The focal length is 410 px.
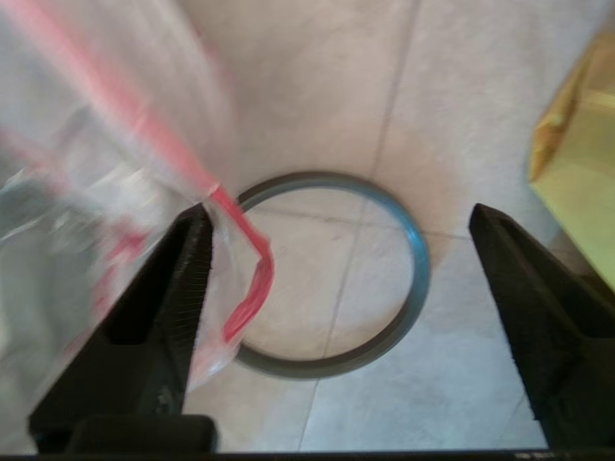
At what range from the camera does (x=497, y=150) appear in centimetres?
42.2

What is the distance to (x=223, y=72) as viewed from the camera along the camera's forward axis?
1.209 feet

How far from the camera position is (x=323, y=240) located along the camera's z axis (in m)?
0.448

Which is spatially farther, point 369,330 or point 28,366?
point 369,330

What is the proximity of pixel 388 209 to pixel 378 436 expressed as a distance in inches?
14.05

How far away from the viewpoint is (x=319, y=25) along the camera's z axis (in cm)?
35.7

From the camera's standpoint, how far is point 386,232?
452 mm

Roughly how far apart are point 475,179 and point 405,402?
1.058 ft

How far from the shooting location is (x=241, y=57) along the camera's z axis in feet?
1.191

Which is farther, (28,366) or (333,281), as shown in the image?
(333,281)

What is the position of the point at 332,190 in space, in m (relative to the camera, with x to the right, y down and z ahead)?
(0.025, -0.042, 0.425)

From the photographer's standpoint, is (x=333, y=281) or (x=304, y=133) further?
(x=333, y=281)

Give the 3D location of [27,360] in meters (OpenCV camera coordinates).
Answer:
(-0.142, 0.066, 0.210)

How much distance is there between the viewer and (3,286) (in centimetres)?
22.6

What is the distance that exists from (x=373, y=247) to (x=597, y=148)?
22.5 cm

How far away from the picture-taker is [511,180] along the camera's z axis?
0.438m

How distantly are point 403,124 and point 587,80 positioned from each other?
0.165m
